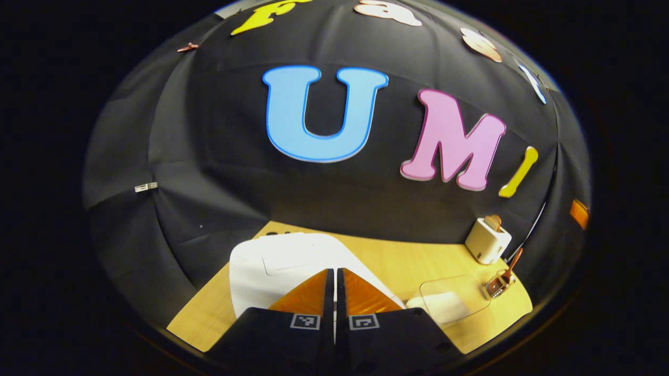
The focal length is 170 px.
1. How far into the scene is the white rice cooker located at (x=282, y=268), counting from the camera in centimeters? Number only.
24.0
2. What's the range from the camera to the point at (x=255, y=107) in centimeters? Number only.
40.8
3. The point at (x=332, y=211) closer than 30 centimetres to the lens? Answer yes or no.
no
